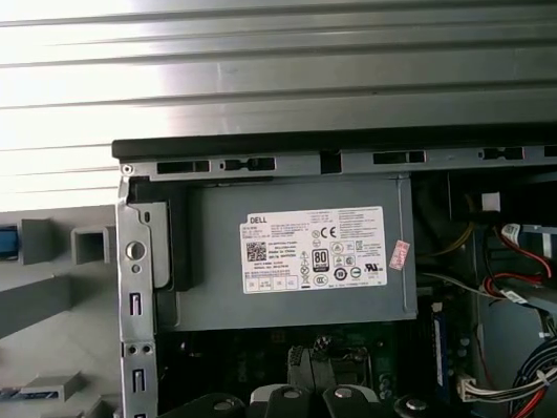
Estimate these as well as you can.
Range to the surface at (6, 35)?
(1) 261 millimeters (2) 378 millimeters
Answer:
(2) 378 millimeters
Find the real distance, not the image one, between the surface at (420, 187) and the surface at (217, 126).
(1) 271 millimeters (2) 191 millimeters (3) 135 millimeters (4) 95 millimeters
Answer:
(2) 191 millimeters
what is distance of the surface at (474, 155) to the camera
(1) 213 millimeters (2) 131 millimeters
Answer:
(1) 213 millimeters
